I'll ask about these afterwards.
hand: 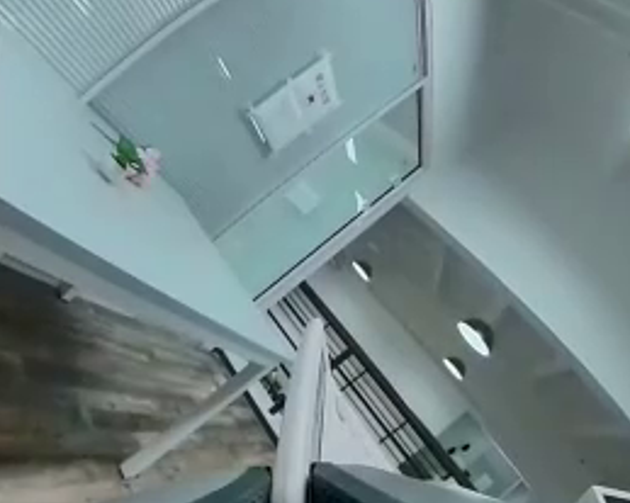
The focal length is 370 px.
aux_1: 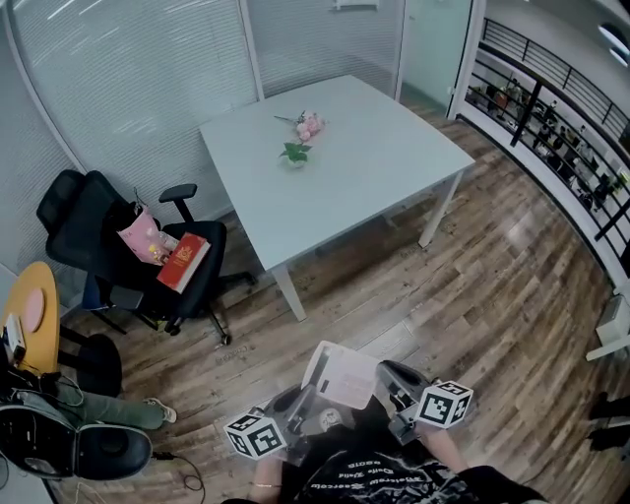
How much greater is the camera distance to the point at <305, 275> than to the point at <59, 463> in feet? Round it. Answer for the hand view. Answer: 7
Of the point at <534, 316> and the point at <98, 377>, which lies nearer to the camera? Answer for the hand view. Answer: point at <98, 377>
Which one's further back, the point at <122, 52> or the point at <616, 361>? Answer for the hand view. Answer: point at <616, 361>
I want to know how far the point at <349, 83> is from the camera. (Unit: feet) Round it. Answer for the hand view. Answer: 6
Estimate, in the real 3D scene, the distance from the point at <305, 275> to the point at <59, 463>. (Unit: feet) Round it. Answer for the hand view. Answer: 8
